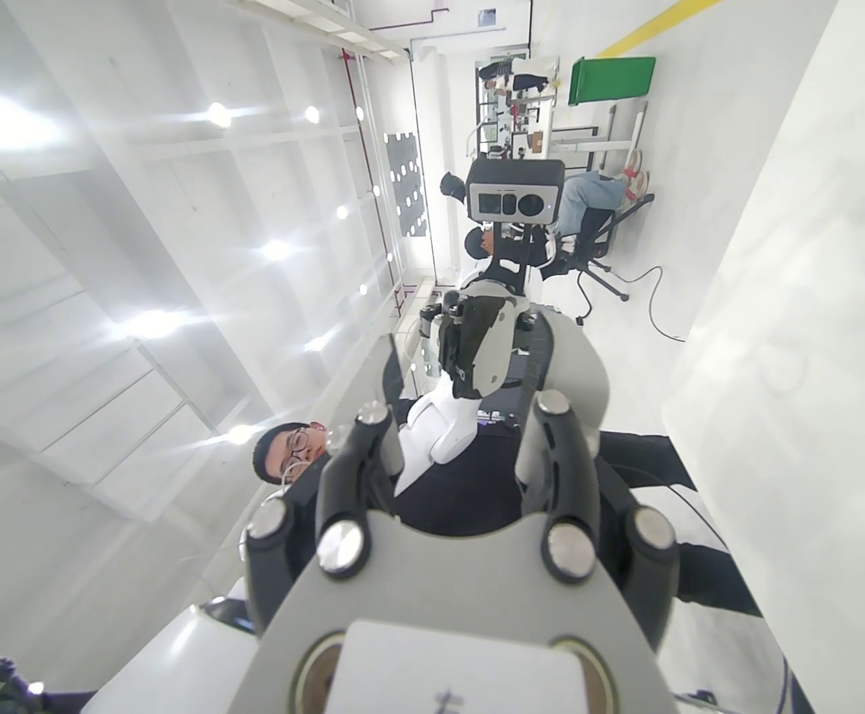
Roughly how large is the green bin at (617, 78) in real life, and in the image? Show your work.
True span ≈ 48.9 cm
Edges: (570, 81), (650, 80)
Apparent span = √((650 - 570)² + (81 - 80)²) = 80 px
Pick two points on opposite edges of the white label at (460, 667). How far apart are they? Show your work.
True span ≈ 3.6 cm
Edges: (338, 667), (580, 667)
Apparent span = 580 - 338 = 242 px
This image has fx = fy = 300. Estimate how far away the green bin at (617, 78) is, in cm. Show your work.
Depth = focal length × true span / apparent span = 300 × 48.9 / 80 = 183.4 cm
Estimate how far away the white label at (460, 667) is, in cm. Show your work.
Depth = focal length × true span / apparent span = 300 × 3.6 / 242 = 4.5 cm
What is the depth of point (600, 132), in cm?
260.9
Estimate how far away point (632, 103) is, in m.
2.122
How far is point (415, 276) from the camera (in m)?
7.678
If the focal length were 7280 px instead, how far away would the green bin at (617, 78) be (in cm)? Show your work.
Depth = focal length × true span / apparent span = 7280 × 48.9 / 80 = 4449.9 cm
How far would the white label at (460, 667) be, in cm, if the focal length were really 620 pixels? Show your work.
Depth = focal length × true span / apparent span = 620 × 3.6 / 242 = 9.2 cm
